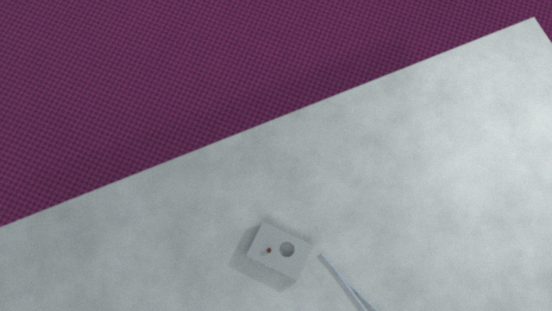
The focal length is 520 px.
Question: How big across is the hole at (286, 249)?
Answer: 2.3 cm

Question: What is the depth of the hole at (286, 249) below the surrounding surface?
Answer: 1.3 cm

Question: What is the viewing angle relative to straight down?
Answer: 18 deg

